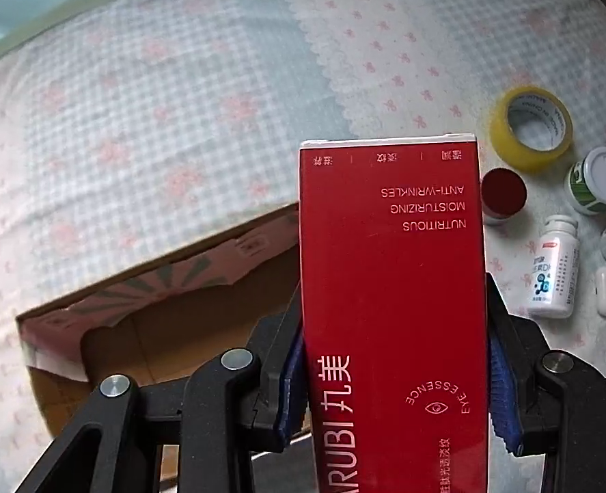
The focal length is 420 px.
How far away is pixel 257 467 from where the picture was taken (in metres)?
0.379

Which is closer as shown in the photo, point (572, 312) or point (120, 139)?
point (572, 312)

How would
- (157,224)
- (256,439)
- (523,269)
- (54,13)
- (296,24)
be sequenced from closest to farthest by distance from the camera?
(256,439), (523,269), (157,224), (296,24), (54,13)

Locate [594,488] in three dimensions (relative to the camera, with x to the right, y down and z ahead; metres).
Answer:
(0.038, 0.038, 0.043)

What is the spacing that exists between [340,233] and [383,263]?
1.1 cm

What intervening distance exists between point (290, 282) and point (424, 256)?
13.48 inches

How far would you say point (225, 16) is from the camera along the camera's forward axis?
0.508m

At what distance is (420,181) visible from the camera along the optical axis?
81 millimetres

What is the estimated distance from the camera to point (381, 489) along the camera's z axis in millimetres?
83

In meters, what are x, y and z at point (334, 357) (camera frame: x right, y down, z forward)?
(0.006, 0.023, 0.086)

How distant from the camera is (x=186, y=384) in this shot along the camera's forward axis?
0.079 metres

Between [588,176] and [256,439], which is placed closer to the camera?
[256,439]

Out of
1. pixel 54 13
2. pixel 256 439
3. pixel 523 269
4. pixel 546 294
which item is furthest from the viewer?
pixel 54 13

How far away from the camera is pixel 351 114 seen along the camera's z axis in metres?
0.457

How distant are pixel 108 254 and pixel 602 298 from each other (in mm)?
546

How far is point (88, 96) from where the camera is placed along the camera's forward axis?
49.7cm

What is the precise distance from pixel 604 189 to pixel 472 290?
1.327ft

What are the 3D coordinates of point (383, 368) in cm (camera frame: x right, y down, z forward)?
(1.6, 2.5, 8.3)

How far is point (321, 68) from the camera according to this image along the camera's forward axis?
476mm

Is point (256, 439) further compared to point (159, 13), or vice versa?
point (159, 13)

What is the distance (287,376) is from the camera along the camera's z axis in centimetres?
8.2

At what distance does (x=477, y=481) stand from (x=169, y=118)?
1.607 ft

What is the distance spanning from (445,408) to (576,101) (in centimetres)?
52.4
